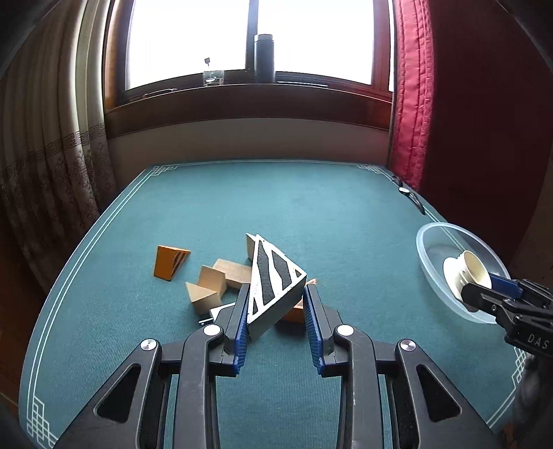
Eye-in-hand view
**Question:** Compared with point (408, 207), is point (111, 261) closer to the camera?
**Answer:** Yep.

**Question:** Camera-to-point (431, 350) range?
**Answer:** The camera is 0.169 meters from point (431, 350).

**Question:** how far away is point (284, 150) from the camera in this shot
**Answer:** Estimated at 0.661 meters.

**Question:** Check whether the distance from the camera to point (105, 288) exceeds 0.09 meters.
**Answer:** Yep.

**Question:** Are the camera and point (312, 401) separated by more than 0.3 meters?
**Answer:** Nope.

